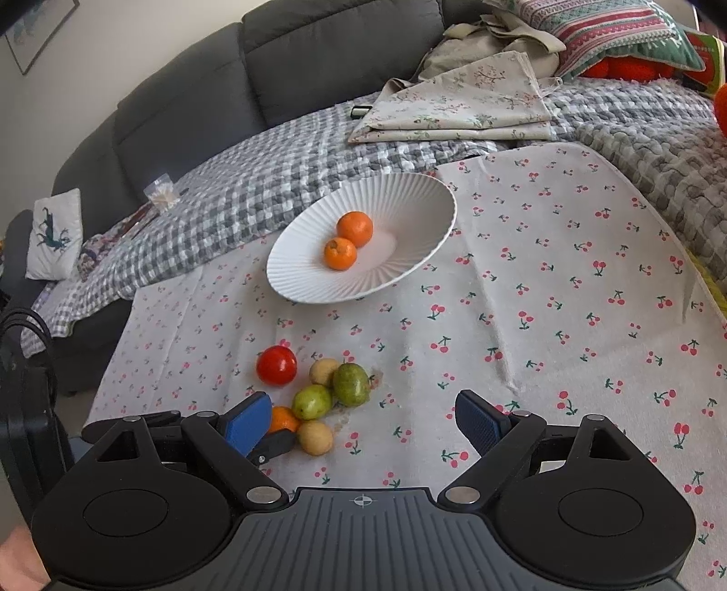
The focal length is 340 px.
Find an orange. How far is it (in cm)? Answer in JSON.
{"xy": [281, 418], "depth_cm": 25.0}
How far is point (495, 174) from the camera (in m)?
0.377
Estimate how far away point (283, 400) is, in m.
0.295
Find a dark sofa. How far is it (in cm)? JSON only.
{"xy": [318, 50], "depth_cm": 71.0}
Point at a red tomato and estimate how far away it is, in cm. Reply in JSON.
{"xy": [276, 365], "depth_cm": 29.3}
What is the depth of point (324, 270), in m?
0.373
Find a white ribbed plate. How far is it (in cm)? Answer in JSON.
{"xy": [422, 204], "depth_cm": 36.1}
